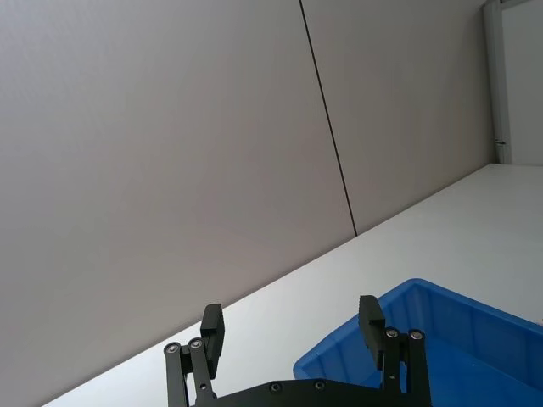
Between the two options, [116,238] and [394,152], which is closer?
[116,238]

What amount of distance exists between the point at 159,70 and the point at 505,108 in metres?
0.698

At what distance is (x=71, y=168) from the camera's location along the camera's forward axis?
43.2 centimetres

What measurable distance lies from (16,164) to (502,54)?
85.8 cm

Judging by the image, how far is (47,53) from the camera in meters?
0.404

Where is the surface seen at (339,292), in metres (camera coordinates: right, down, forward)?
(0.101, 0.142, 0.505)

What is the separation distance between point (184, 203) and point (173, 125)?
4.56 inches

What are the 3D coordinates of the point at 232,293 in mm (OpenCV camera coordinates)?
(-69, 160, 562)

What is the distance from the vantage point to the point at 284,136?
0.562m

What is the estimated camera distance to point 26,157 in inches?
16.07

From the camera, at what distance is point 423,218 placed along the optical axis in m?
0.645

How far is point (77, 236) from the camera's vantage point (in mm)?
445

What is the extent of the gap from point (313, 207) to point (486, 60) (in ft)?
1.736

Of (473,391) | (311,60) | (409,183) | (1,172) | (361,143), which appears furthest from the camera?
(409,183)

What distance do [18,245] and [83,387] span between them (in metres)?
0.215

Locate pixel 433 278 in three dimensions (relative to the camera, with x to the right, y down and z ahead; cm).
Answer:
(23.1, 11.5, 47.6)

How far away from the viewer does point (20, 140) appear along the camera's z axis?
0.404 meters

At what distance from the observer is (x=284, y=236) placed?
0.592 meters

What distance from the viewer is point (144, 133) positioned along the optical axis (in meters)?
0.466

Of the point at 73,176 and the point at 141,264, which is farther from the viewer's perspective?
the point at 141,264

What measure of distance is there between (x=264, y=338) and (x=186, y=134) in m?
0.310

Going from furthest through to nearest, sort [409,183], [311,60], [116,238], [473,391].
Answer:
[409,183] > [311,60] > [116,238] > [473,391]
